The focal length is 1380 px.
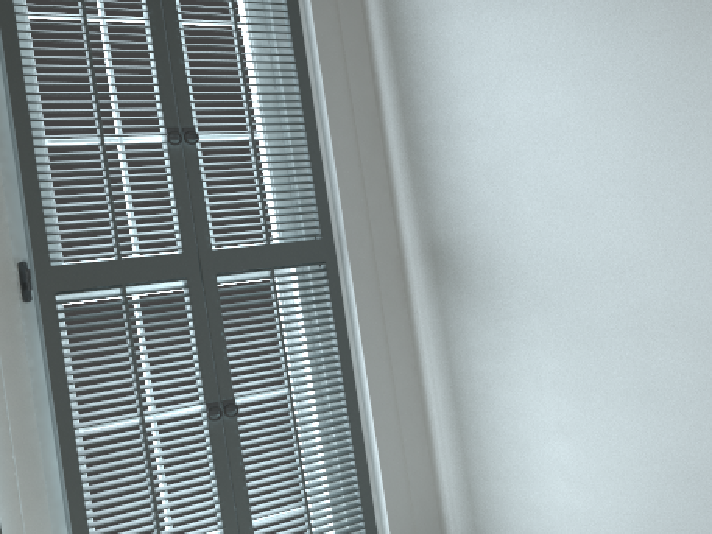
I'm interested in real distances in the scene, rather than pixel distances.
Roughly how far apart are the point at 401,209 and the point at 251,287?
1.81 feet

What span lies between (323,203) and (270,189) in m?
0.14

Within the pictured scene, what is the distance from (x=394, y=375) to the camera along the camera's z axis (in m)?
3.79

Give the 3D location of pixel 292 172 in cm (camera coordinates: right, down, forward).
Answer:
(-17, -25, 371)

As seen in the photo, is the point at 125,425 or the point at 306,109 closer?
the point at 125,425

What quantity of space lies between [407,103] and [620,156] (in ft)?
2.45

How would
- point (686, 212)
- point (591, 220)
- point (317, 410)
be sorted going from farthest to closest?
point (317, 410) > point (591, 220) > point (686, 212)

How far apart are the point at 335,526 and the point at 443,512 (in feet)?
1.22

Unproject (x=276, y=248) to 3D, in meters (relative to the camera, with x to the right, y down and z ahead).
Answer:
(-0.20, -0.05, 3.56)

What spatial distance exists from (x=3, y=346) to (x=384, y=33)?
1.37 metres

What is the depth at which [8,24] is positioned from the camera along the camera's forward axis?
3.15 metres

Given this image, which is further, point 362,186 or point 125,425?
point 362,186

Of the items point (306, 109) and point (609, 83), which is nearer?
point (609, 83)

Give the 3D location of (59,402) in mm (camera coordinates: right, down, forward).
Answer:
(-647, 298, 3123)

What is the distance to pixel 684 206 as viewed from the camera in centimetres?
312

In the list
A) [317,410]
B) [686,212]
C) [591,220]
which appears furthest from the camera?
[317,410]

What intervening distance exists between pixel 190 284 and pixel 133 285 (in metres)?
0.16

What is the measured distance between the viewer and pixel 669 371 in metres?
3.19

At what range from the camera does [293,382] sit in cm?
357

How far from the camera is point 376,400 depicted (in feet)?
12.3

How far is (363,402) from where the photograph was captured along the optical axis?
12.3 feet

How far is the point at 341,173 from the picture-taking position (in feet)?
12.4

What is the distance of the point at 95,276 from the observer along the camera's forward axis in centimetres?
322
